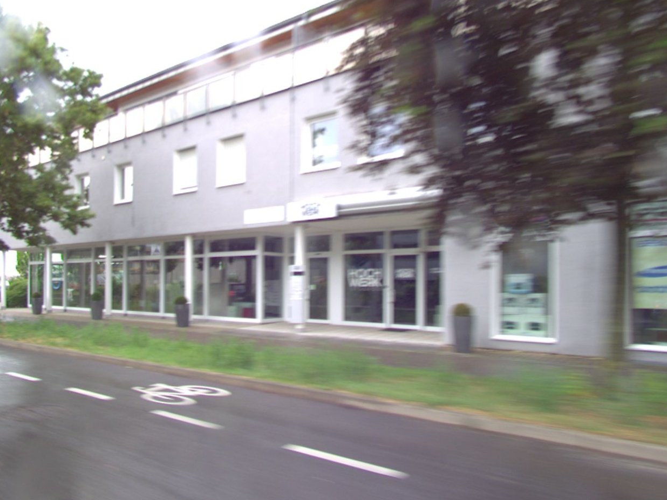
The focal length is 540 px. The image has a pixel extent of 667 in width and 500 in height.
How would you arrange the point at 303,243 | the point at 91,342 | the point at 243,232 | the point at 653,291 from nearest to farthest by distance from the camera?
1. the point at 653,291
2. the point at 91,342
3. the point at 243,232
4. the point at 303,243

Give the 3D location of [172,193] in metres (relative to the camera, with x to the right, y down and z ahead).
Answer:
(-5.68, -1.93, 18.59)

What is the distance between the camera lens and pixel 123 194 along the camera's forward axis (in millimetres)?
21119

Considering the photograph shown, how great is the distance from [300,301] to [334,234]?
10.2 ft

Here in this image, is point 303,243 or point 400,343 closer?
point 400,343

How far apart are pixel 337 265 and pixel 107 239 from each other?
988 cm

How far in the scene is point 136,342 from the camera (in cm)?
1131

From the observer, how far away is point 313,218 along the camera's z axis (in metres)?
14.6

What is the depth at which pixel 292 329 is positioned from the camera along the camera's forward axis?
55.7 ft

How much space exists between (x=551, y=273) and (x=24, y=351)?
11.3 metres

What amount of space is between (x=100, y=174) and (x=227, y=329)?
9.12 metres

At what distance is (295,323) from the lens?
50.0 feet

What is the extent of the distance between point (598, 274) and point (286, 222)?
795 centimetres

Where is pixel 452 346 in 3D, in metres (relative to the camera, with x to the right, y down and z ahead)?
(2.68, 2.16, 12.64)

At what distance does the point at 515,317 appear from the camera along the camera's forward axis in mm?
12125

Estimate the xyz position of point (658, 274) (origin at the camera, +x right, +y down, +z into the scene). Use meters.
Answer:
(5.93, 0.46, 10.74)

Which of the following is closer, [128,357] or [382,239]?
[128,357]

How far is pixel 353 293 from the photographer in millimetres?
17122

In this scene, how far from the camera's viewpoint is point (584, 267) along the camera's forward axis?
1126 cm

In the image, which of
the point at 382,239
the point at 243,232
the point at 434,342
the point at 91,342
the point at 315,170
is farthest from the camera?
the point at 382,239

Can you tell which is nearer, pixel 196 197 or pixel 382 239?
pixel 196 197

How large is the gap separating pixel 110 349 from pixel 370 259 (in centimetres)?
1006

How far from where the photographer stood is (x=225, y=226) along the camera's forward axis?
17.0 meters
